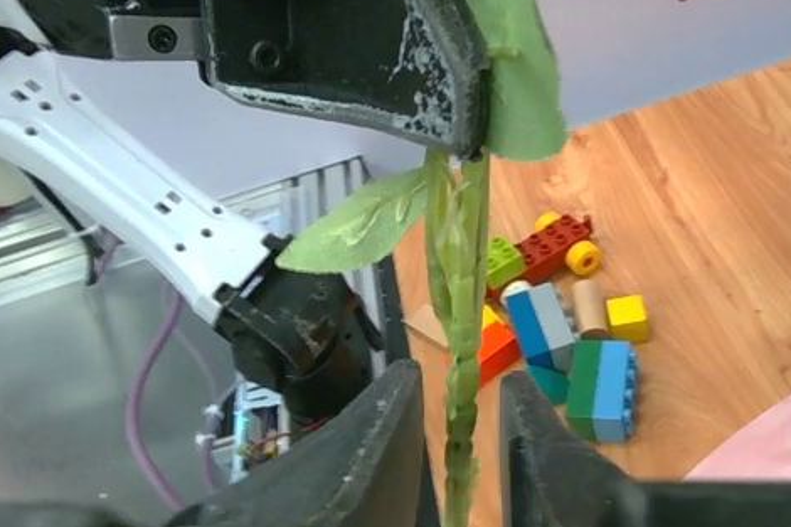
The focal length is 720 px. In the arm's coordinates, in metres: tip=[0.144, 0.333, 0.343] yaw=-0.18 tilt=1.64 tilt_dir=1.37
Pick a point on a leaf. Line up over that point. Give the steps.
Leaf: pixel (354, 236)
Spot straight below the gripper: below the image
Gap right in the image ≈ -0.013 m
Gap up in the image ≈ 0.014 m
Image right, in the arm's axes = (cos(yaw), sin(yaw)) = (cos(-0.18), sin(-0.18)) = (0.984, -0.179)
Image up, in the arm's axes = (-sin(yaw), cos(yaw)) = (0.179, 0.984)
Move = gap right × image right + gap up × image up = -0.013 × (0.984, -0.179) + 0.014 × (0.179, 0.984) = (-0.010, 0.016) m
New position = tip + move = (0.144, 0.333) + (-0.010, 0.016) = (0.134, 0.349) m
Distance to move = √((-0.010)² + 0.016²) = 0.019 m
Lined up to begin with (within 0.02 m)? 0.019 < 0.02, so yes
